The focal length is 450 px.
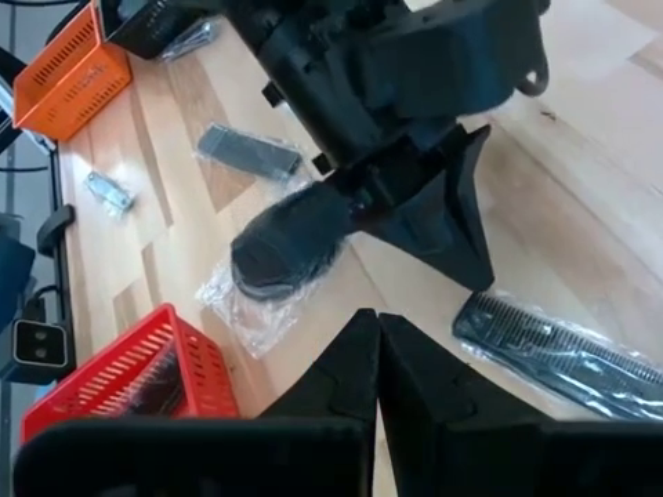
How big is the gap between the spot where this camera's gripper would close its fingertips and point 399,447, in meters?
0.034

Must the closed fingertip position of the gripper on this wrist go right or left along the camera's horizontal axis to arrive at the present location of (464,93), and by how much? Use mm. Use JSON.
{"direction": "right", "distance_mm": 36}

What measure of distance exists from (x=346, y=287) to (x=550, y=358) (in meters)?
0.128

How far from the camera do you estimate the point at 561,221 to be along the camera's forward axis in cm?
24.5

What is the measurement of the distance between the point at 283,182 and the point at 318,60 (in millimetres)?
178

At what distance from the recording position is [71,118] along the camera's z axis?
0.551m

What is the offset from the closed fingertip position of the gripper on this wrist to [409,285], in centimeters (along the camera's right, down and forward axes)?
(3.7, 0.4, 16.6)

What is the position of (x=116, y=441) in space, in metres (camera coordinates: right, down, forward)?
(-0.016, 0.015, 0.034)

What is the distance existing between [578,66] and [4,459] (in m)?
2.291

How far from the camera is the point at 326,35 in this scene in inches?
7.12

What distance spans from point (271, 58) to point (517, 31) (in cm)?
10.0

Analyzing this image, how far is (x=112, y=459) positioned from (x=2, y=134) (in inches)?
31.43

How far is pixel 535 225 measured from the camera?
25.1 cm

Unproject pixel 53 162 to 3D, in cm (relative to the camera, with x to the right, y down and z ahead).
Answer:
(-36.0, -11.2, 57.9)

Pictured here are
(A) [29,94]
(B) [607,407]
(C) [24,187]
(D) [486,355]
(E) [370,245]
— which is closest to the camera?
(B) [607,407]

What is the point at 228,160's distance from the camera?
402 millimetres

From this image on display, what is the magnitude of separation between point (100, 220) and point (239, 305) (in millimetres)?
235

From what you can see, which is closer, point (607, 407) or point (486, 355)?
point (607, 407)

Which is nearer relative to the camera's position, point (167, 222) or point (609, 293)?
point (609, 293)

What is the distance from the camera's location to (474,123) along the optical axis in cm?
29.4

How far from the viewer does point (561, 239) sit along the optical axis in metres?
0.241

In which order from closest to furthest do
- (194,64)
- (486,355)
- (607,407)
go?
1. (607,407)
2. (486,355)
3. (194,64)

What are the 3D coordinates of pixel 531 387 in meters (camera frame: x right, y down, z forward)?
(0.100, 0.070, 0.222)

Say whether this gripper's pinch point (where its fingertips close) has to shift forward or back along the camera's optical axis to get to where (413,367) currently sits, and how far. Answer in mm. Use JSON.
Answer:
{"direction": "back", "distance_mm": 36}

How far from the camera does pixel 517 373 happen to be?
228 millimetres

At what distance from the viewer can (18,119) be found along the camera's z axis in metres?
0.543

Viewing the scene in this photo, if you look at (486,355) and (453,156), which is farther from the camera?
(486,355)
